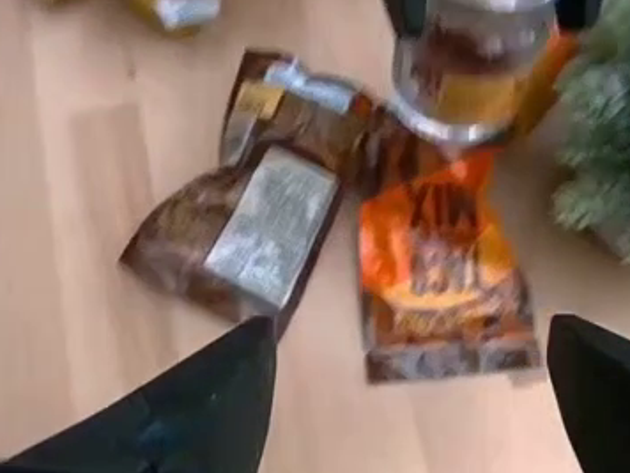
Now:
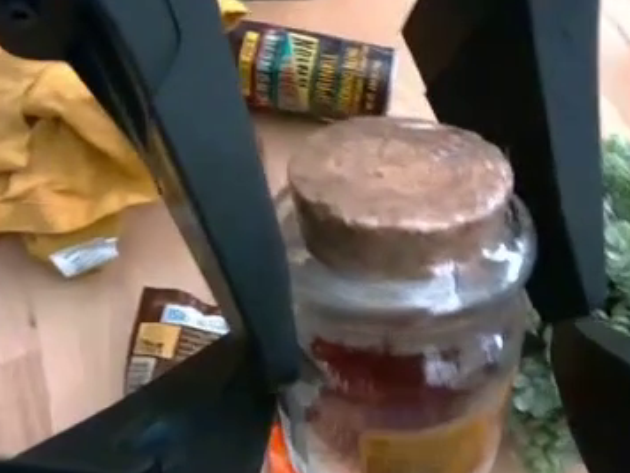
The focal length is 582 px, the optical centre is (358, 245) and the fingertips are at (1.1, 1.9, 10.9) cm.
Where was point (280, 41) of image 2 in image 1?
out of view
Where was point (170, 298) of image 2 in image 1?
[272, 61]
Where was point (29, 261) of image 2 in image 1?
[129, 13]
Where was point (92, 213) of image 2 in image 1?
out of view
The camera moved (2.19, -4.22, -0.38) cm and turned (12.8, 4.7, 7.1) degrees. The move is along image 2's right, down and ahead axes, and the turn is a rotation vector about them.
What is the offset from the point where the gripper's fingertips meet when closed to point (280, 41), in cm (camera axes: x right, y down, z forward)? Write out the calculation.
Same point in image 1: out of view, so can't triangulate
Depth by eye: about 32.6 cm
Right of the camera = (x - centre x) * depth / focal length = (280 - 358) * 32.6 / 582 = -4.4 cm
Down from the camera = (y - centre y) * depth / focal length = (41 - 245) * 32.6 / 582 = -11.4 cm
Offset = (right, down, depth) - fingertips = (-4.4, -11.4, 32.6) - (1.1, 1.9, 10.9) = (-5.5, -13.3, 21.7) cm
Would closing now pinch that exact spot? no
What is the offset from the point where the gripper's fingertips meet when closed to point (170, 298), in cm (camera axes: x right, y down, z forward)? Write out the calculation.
Same point in image 1: (272, 61)
Lens distortion: small
With the camera's turn undone = (272, 61) rotated by (-12.8, -4.7, -7.1) degrees = (213, 209)
Disparity in y = 209 - 298 = -89 px
Pixels from centre = 209 - 245 = -36 px
Depth = (focal length * move down - pixels from centre * move ahead) / disparity = (582 * (-4.22) - (-36) * (-0.38)) / (-89) = (-2456.04 - 13.68) / (-89) = -2469.72 / (-89) = 27.7 cm
Right of the camera = (x - centre x) * depth / focal length = (170 - 358) * 27.7 / 582 = -8.9 cm
Down from the camera = (y - centre y) * depth / focal length = (298 - 245) * 27.7 / 582 = 2.5 cm
Offset = (right, down, depth) - fingertips = (-8.9, 2.5, 27.7) - (1.1, 1.9, 10.9) = (-10.0, 0.6, 16.8) cm
Would closing now pinch that exact spot? no
